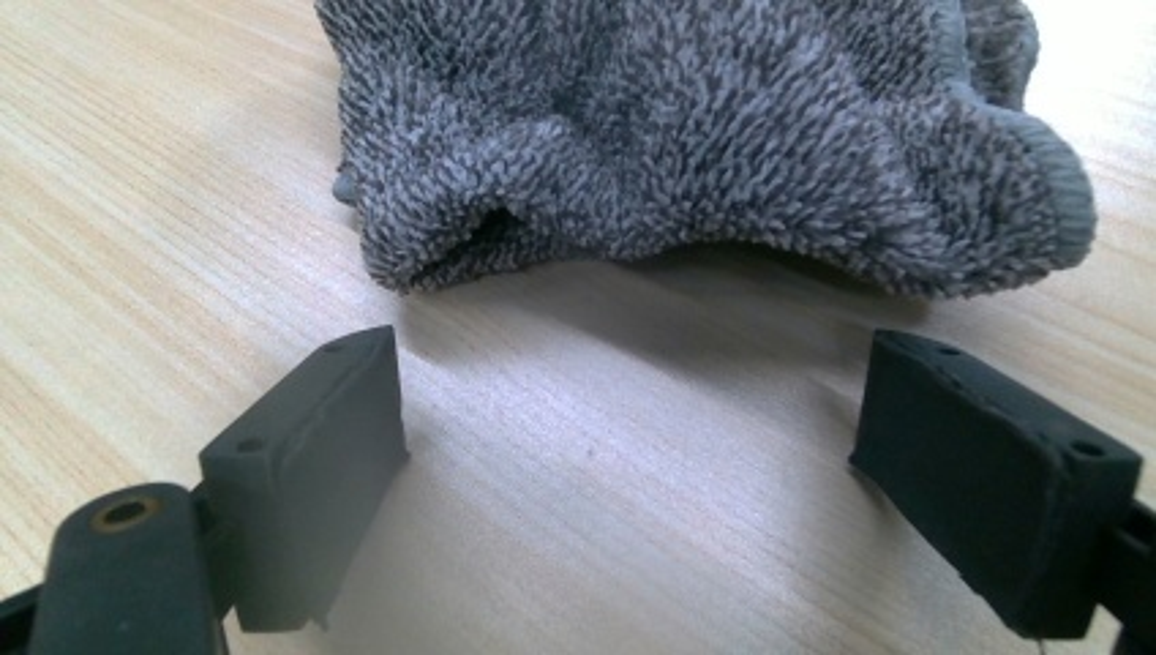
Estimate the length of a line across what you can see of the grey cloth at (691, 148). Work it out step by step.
Actual size ≈ 12.1 cm
Endpoints: (342, 148), (1070, 148)
Size in pixels = 1070 - 342 = 728 px
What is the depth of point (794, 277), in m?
0.121
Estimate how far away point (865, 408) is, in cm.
8.6
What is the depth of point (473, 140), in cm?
10.7
